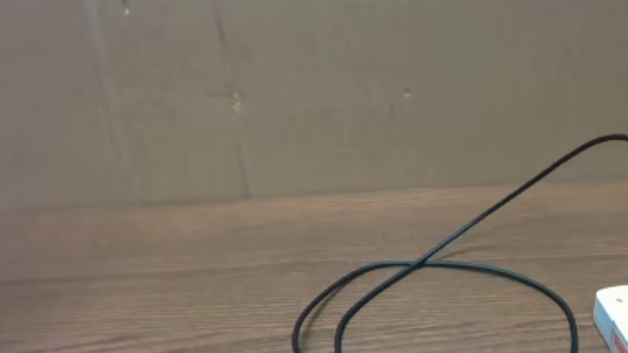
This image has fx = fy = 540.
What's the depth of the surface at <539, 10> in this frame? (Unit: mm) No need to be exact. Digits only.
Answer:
542
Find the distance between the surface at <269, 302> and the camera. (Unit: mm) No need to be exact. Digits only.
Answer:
447
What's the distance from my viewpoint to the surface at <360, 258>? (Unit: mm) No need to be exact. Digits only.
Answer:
496
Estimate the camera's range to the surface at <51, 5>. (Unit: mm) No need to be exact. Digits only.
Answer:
614
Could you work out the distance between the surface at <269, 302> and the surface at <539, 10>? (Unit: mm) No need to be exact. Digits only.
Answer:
400
